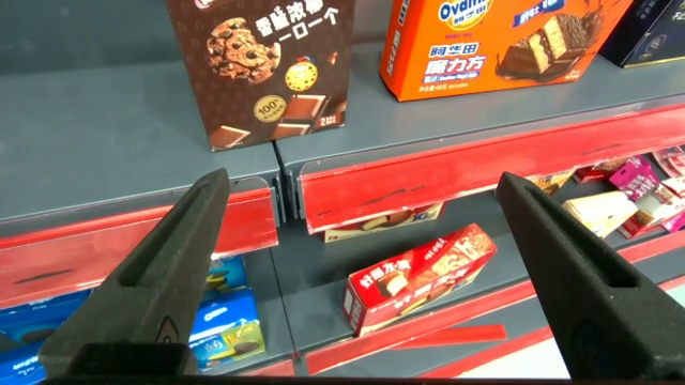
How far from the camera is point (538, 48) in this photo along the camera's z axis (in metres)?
0.254

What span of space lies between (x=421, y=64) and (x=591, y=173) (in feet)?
2.234

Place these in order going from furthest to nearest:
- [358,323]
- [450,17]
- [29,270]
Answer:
[358,323] → [450,17] → [29,270]

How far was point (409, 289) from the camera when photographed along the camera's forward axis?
0.477m

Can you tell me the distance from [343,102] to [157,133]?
0.401 ft

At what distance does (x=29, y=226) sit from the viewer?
0.592ft

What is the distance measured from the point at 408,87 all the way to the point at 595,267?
19.1cm

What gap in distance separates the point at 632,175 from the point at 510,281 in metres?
0.338

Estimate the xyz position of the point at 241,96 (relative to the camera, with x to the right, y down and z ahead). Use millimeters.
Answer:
(-55, -53, 194)

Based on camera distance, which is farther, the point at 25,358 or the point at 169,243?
the point at 25,358

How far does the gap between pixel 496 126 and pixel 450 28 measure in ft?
0.245

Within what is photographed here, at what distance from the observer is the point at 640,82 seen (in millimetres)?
294

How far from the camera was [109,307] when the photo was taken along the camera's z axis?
0.223 ft

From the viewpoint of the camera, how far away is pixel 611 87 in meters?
0.288

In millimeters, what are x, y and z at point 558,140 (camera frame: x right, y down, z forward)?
(162, -38, 259)

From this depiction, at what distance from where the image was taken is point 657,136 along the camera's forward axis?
29.3cm

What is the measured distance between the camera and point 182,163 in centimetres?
21.1

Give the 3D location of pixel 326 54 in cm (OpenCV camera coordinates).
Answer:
(-0.7, -7.7, 19.3)

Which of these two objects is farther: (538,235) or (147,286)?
(538,235)

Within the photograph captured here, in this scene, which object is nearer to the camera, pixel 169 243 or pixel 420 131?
pixel 169 243

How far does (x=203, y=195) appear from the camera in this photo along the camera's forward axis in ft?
0.340

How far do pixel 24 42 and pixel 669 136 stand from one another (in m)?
0.543

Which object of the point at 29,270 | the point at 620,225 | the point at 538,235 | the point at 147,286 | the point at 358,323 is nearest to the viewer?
the point at 147,286
